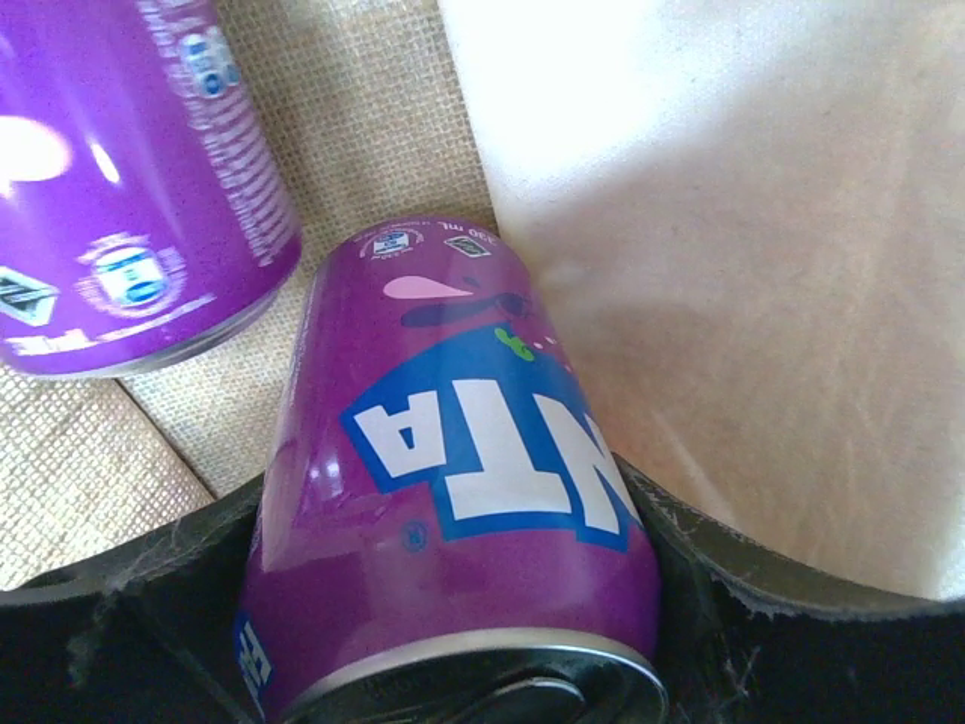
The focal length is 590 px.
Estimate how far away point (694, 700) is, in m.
0.077
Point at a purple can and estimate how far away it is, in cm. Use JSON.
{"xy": [454, 564], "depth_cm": 7.7}
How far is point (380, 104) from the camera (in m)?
0.143
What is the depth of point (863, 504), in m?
0.278
